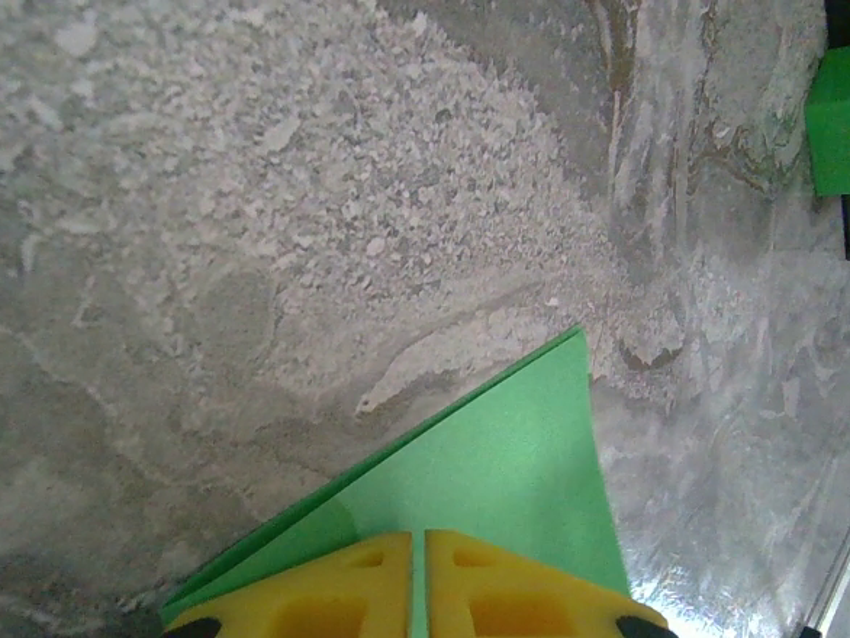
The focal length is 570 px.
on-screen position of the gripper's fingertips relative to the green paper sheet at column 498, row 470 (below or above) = below
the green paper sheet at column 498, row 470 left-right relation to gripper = right
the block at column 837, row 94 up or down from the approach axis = up
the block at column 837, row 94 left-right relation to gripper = right
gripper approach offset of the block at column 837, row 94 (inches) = 6.4
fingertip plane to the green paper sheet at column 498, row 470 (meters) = 0.023
